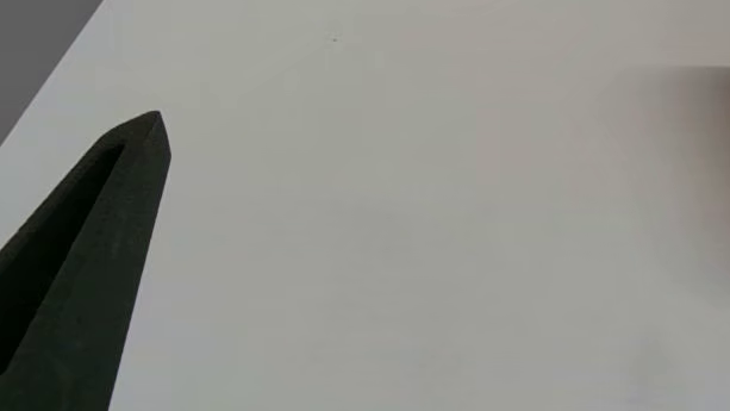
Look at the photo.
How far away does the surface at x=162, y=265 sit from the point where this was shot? 377 mm
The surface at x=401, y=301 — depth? 359 mm
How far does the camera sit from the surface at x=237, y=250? 382 mm
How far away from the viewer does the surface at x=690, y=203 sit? 401 mm
